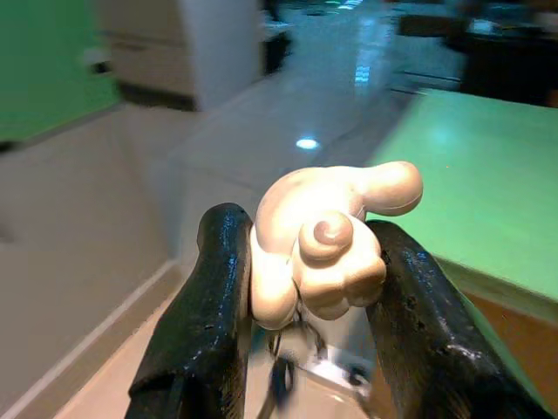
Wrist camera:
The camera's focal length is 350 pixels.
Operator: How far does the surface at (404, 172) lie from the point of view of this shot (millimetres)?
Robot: 99 millimetres
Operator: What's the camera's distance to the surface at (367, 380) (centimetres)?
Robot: 77.7 centimetres
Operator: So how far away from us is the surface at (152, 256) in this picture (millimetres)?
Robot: 940 millimetres
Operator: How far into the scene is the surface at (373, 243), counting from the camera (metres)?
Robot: 0.078 metres
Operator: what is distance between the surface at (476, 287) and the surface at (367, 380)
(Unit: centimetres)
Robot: 52.7 centimetres
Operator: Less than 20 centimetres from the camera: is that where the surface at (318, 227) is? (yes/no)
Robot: yes
